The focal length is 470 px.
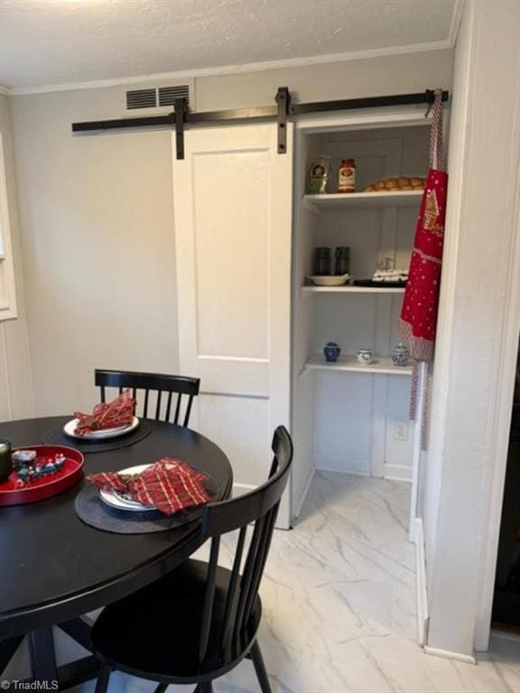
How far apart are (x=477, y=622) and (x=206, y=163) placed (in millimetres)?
2351

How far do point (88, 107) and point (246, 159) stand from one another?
100 cm

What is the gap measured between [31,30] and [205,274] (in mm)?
1290

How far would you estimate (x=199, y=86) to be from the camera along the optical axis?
2434mm

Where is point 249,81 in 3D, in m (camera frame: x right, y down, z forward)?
(-0.05, -1.33, 2.36)

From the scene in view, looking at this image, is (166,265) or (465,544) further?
(166,265)

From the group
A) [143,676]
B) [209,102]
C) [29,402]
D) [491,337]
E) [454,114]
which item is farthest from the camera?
[29,402]

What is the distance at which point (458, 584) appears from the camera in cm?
170

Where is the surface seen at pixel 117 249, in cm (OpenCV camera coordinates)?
(-82, -56, 271)

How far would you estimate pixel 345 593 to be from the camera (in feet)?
6.88

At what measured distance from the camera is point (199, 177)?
2.44 metres

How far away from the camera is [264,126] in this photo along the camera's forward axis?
2.31 meters

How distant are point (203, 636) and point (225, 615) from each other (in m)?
0.07

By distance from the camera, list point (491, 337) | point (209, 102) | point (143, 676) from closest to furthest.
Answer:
1. point (143, 676)
2. point (491, 337)
3. point (209, 102)

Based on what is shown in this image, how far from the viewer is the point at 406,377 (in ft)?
9.91

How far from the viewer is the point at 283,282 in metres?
2.39

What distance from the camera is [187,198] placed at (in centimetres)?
246

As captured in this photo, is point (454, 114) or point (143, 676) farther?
point (454, 114)

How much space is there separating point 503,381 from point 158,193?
1.96 metres

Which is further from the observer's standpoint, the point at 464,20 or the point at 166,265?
the point at 166,265

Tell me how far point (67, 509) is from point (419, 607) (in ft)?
4.97

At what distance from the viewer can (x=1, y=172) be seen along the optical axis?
8.87 feet

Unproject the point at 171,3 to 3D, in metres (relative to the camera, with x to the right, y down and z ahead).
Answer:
(-0.33, -1.30, 1.78)
